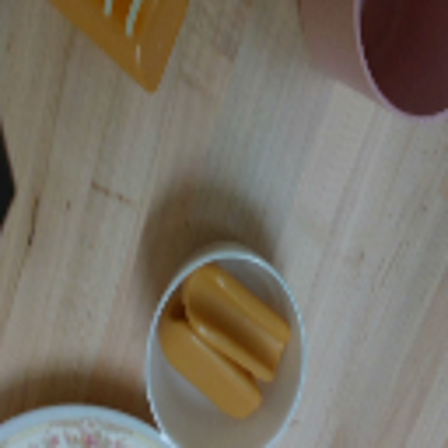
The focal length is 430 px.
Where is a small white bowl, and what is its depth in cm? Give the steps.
Location: (183, 418)
Endpoints: (148, 346), (302, 346)
Apparent size = 302 - 148 = 154 px
Actual size ≈ 10.5 cm
Distance = focal length · actual size / apparent size = 430 · 10.5 / 154 = 29.3 cm
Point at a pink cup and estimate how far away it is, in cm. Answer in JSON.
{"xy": [393, 50], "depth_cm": 27.1}
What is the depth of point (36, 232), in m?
0.30
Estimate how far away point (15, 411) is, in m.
0.33
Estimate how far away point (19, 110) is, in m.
0.28
